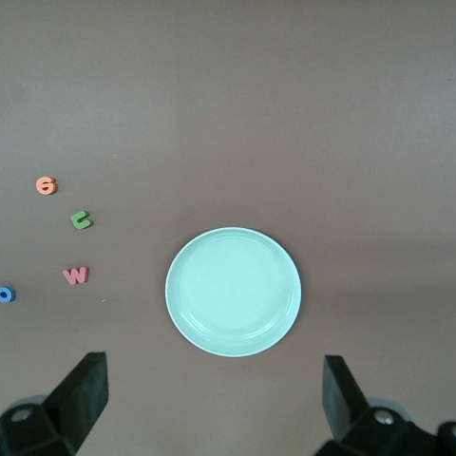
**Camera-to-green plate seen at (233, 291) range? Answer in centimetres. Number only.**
55.4

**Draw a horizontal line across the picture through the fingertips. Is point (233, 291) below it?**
no

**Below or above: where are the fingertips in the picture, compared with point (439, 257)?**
below

